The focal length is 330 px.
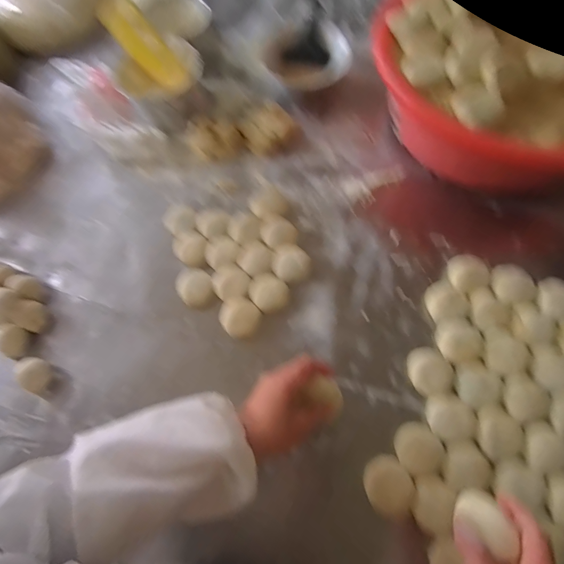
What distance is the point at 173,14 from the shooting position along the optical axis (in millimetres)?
654

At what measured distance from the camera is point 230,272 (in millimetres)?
515

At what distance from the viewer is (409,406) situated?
436 millimetres

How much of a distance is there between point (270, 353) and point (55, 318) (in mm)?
347

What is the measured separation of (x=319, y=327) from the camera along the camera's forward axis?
19.07 inches

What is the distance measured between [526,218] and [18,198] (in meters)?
0.89

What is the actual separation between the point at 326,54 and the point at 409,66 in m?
0.23

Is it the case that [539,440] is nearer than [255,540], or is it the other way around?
[539,440]

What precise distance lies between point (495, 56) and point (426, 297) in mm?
337

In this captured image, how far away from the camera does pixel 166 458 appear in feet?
0.93

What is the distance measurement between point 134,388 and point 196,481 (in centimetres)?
23.1

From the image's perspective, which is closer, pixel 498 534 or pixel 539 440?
pixel 498 534

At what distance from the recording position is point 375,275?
0.51 m

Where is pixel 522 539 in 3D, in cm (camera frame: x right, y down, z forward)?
(21.4, 23.0, 29.2)

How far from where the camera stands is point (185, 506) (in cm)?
29.9

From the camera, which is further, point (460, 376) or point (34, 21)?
point (34, 21)

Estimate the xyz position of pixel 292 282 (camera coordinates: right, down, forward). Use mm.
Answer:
(16, 1, 508)

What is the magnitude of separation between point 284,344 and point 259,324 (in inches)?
1.88

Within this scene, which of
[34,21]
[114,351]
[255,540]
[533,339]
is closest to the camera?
[533,339]

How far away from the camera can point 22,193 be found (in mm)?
613

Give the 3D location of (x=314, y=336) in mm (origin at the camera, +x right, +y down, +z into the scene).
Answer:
(48, 80, 479)

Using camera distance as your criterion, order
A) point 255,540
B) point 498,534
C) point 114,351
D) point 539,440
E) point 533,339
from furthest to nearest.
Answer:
point 255,540 > point 114,351 > point 533,339 > point 539,440 > point 498,534

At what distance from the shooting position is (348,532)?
0.55 meters
